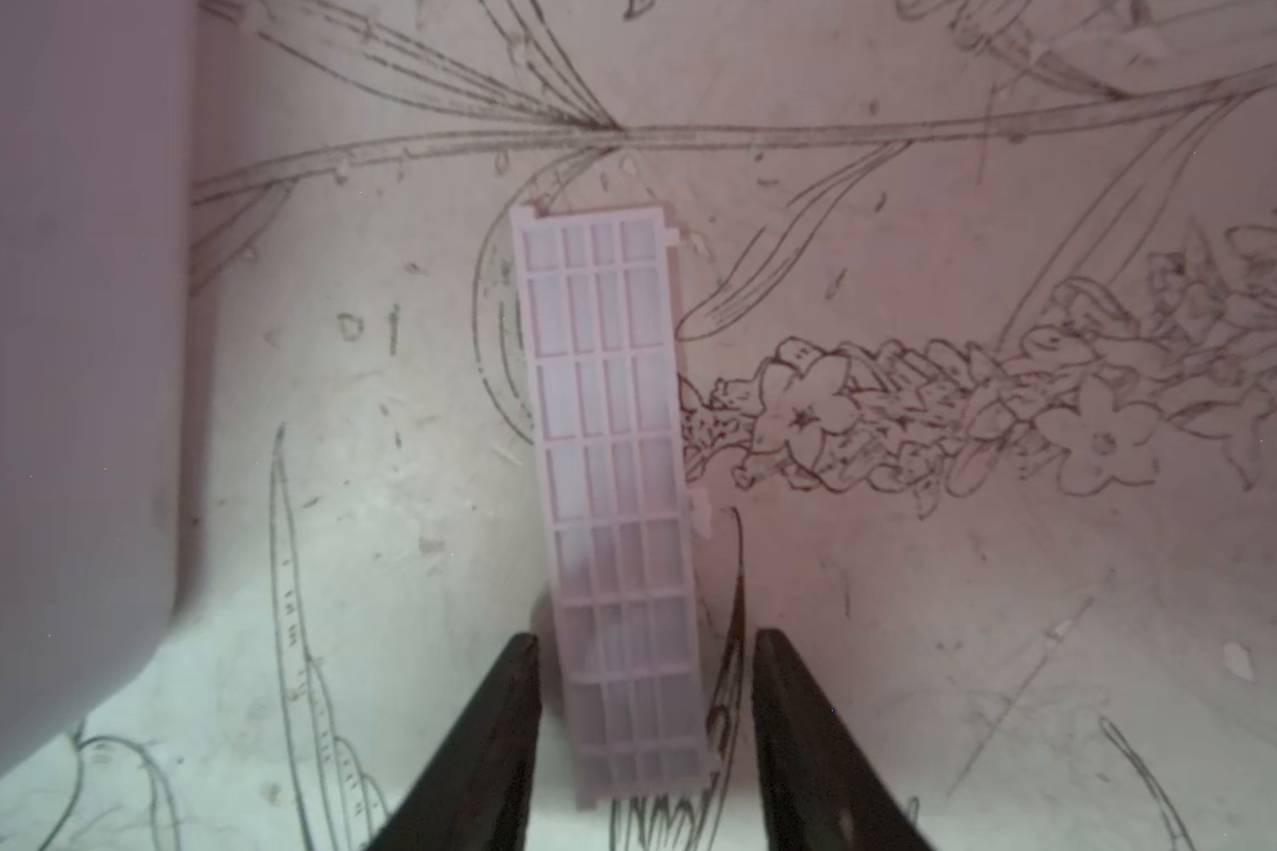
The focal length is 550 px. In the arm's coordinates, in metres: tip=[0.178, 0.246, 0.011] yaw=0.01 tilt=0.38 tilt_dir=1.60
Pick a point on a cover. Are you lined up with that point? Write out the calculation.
Cover: at (615, 483)
Where the gripper would land: (650, 654)
Gap right in the image ≈ -0.007 m
Gap up in the image ≈ 0.029 m
Image right, in the arm's axes = (cos(yaw), sin(yaw)) = (cos(0.01), sin(0.01)) = (1.000, 0.010)
Image up, in the arm's axes = (-sin(yaw), cos(yaw)) = (-0.010, 1.000)
Move = gap right × image right + gap up × image up = -0.007 × (1.000, 0.010) + 0.029 × (-0.010, 1.000) = (-0.007, 0.029) m
Goal = tip + move = (0.178, 0.246) + (-0.007, 0.029) = (0.171, 0.275) m
Length of the move = √((-0.007)² + 0.029²) = 0.030 m
Lined up (within 0.02 m)? 0.030 ≥ 0.02, so no
